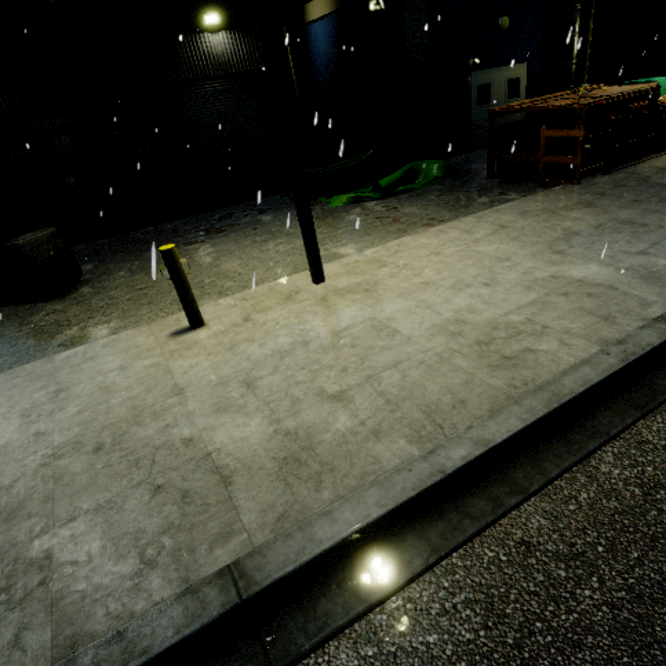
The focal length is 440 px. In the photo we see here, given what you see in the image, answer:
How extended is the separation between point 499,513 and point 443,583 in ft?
2.29

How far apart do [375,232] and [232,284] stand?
3.46m

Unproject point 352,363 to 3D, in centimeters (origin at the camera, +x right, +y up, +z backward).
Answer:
(23, -36, -505)

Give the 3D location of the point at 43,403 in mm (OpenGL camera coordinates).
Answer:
(-3431, -867, -5544)

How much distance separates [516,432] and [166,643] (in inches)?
115

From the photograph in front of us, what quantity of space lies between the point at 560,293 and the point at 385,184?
26.2ft

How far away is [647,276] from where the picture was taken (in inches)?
221

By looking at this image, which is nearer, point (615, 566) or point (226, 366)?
point (615, 566)

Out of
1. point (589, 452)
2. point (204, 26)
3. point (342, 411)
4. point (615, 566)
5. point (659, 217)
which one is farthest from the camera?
point (204, 26)

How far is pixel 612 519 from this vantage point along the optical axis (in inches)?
117

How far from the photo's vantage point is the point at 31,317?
886 cm

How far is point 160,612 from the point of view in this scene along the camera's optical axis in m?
2.77

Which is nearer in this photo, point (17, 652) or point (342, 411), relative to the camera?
point (17, 652)

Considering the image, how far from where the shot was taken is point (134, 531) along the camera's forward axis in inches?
136

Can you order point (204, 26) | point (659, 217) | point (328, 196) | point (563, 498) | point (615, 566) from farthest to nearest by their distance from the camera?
point (204, 26)
point (328, 196)
point (659, 217)
point (563, 498)
point (615, 566)

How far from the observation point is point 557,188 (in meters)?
10.2

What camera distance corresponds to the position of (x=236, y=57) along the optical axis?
19773 millimetres

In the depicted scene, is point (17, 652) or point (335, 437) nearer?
point (17, 652)

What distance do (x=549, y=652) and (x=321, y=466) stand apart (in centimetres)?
205

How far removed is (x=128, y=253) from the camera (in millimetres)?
12067

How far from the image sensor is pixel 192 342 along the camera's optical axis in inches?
248

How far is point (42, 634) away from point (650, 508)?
4.26 meters

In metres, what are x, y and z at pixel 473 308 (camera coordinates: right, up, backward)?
(1.86, 0.31, -5.71)
